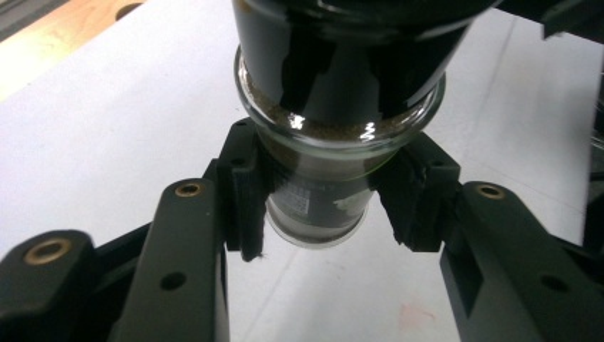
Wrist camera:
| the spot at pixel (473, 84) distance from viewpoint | 33.3 centimeters |
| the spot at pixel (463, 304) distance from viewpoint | 7.0 centimeters |
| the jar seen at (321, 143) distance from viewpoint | 7.0 centimeters |
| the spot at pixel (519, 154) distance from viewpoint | 29.2 centimeters |
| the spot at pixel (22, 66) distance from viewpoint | 32.4 centimeters |
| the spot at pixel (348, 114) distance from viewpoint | 6.6 centimeters |
